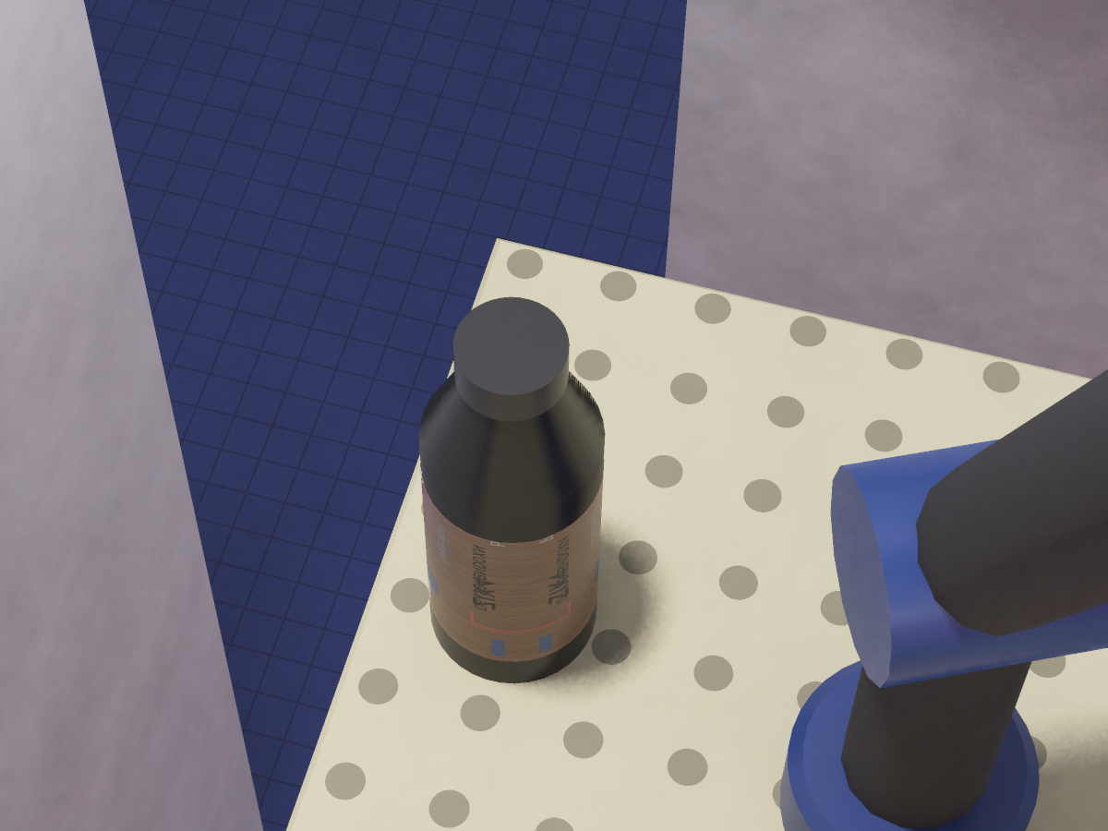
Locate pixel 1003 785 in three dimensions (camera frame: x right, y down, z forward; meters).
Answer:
(0.126, 0.103, 0.752)

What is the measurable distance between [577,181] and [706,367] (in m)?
1.18

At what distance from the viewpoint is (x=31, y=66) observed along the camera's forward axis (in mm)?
830

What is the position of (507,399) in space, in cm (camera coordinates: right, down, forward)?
(-1.2, -0.4, 68.6)

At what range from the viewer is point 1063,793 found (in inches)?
31.06

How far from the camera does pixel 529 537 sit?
729mm

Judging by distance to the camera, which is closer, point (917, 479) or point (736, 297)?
point (917, 479)

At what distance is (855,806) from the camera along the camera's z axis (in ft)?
2.46

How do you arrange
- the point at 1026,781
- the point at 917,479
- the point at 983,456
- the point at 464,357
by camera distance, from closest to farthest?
the point at 983,456 → the point at 917,479 → the point at 464,357 → the point at 1026,781

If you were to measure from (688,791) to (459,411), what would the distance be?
0.15m

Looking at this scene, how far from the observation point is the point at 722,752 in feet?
2.61

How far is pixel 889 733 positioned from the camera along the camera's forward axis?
0.70m

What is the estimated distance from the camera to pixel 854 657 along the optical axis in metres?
0.81

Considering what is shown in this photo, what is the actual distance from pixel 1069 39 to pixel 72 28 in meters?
0.57

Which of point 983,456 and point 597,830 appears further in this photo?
point 597,830

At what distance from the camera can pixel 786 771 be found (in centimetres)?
76.3

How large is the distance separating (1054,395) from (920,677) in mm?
239
